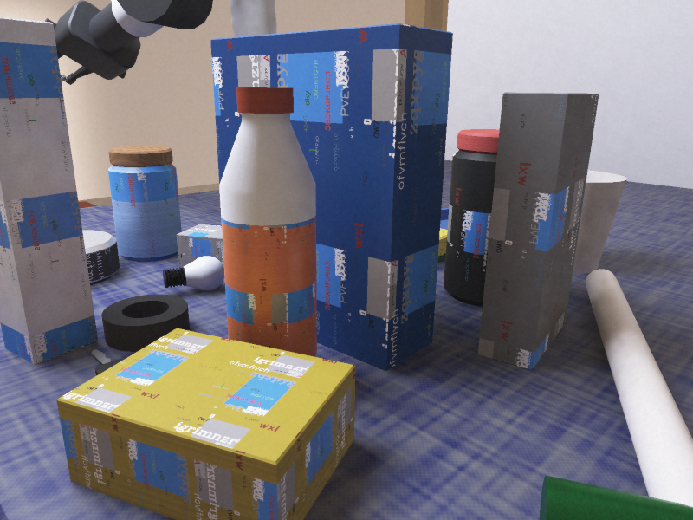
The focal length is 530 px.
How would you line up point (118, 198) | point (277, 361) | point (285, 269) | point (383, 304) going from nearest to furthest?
1. point (277, 361)
2. point (285, 269)
3. point (383, 304)
4. point (118, 198)

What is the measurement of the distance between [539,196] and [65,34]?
0.63m

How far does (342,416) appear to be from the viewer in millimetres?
251

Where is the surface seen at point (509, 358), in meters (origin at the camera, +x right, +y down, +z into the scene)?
(0.107, 0.064, 0.349)

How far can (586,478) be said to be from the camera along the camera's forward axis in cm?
24.8

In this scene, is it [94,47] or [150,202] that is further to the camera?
[94,47]

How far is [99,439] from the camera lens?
0.22 metres

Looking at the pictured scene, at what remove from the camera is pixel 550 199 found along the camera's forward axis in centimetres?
31.0

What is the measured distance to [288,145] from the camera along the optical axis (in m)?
0.28

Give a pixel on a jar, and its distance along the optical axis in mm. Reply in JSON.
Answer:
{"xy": [145, 202], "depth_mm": 525}

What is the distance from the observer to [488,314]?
0.35 m

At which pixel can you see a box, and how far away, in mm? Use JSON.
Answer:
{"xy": [359, 169], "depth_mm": 316}

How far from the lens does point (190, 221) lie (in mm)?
717

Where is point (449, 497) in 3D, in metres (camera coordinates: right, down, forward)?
(0.045, 0.104, 0.235)

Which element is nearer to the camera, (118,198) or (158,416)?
(158,416)

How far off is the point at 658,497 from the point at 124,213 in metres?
0.49

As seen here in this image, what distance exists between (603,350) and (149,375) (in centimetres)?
29.7

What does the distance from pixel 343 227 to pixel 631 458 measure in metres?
0.20

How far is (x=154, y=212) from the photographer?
53.2cm
